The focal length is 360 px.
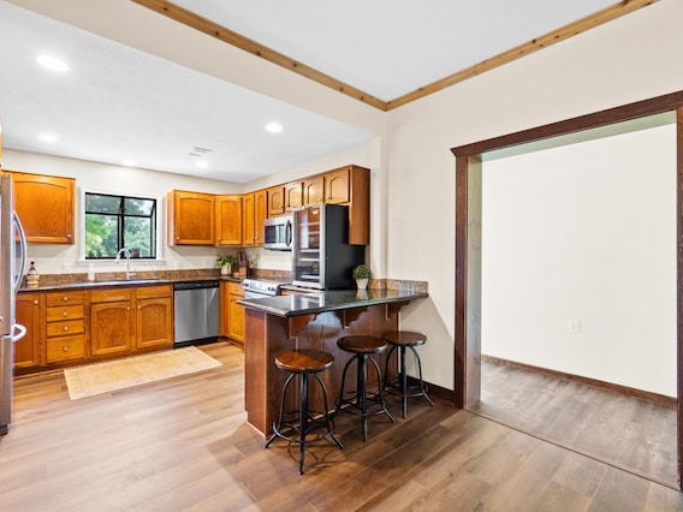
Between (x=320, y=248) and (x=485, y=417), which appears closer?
(x=485, y=417)

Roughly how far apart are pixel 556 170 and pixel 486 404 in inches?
96.9

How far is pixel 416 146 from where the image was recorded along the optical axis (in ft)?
11.6

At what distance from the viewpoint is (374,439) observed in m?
2.51

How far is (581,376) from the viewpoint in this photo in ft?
11.9

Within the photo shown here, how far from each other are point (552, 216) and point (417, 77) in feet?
6.59

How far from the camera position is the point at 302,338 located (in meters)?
2.73

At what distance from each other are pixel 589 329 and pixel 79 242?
5.98 meters

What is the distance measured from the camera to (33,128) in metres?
3.38

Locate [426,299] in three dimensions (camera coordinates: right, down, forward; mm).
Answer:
(787, 413, 3412)

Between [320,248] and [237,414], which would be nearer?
[237,414]

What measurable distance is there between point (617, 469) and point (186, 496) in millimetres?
2502

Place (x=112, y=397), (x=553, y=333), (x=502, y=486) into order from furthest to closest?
(x=553, y=333) → (x=112, y=397) → (x=502, y=486)

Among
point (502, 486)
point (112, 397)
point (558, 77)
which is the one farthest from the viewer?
point (112, 397)

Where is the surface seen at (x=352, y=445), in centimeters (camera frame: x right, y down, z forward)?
(7, 128, 243)

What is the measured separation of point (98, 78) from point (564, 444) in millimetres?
4129

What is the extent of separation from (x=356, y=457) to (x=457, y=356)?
132 cm

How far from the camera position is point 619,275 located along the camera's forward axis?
3.42 meters

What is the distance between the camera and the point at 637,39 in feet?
7.63

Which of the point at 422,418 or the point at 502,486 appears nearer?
the point at 502,486

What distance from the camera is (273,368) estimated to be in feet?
8.35

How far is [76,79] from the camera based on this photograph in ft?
8.20

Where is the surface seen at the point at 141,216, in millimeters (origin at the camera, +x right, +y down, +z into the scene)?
(-2969, -576, 5187)
